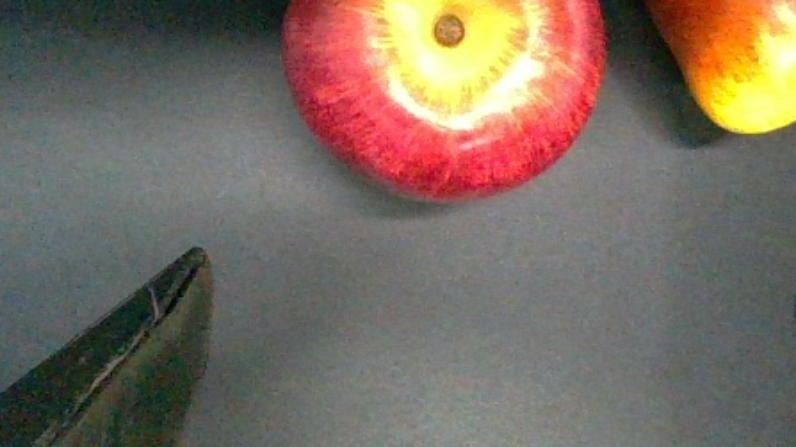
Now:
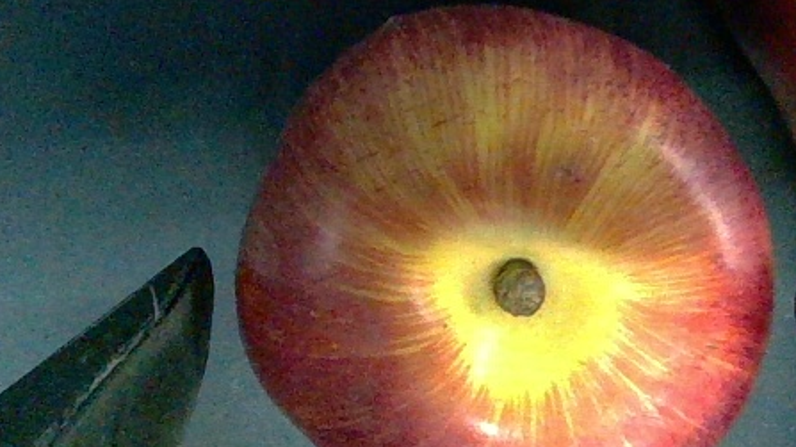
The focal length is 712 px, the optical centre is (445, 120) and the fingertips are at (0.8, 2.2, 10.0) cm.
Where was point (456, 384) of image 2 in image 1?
[411, 71]
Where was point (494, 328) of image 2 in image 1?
[434, 52]
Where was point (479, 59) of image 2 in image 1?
out of view
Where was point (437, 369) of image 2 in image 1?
[400, 61]
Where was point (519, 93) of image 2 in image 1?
out of view
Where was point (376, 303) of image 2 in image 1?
[365, 16]
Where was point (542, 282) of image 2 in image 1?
[462, 27]
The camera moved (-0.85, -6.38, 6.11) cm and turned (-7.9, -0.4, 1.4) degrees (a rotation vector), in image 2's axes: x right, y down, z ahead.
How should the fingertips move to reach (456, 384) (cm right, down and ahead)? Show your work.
Same point in image 1: (411, 71)
Lens distortion: small
Corrected for the turn = (411, 71) rotated by (7.9, 0.4, -1.4) degrees = (413, -28)
Shift in y = -28 - 384 = -412 px
Pixels from centre = -28 - 120 = -148 px
Depth = (focal length * move down - pixels from centre * move ahead) / shift = (712 * (-6.38) - (-148) * 6.11) / (-412) = (-4542.56 - (-904.28)) / (-412) = -3638.28 / (-412) = 8.8 cm
Right of the camera = (x - centre x) * depth / focal length = (456 - 445) * 8.8 / 712 = 0.1 cm
Down from the camera = (y - centre y) * depth / focal length = (384 - 120) * 8.8 / 712 = 3.3 cm
From the fingertips = (right, down, depth) - fingertips = (0.1, 3.3, 8.8) - (0.8, 2.2, 10.0) = (-0.7, 1.1, -1.2) cm
Between the fingers? yes
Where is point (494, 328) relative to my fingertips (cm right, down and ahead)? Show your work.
Same point in image 1: (434, 52)
Lens distortion: small
Corrected for the turn = (434, 52) rotated by (7.9, 0.4, -1.4) degrees = (436, -49)
Shift in y = -49 - 328 = -377 px
Pixels from centre = -49 - 120 = -169 px
Depth = (focal length * move down - pixels from centre * move ahead) / shift = (712 * (-6.38) - (-169) * 6.11) / (-377) = (-4542.56 - (-1032.59)) / (-377) = -3509.97 / (-377) = 9.3 cm
Right of the camera = (x - centre x) * depth / focal length = (494 - 445) * 9.3 / 712 = 0.6 cm
Down from the camera = (y - centre y) * depth / focal length = (328 - 120) * 9.3 / 712 = 2.7 cm
From the fingertips = (right, down, depth) - fingertips = (0.6, 2.7, 9.3) - (0.8, 2.2, 10.0) = (-0.2, 0.5, -0.7) cm
Between the fingers? yes
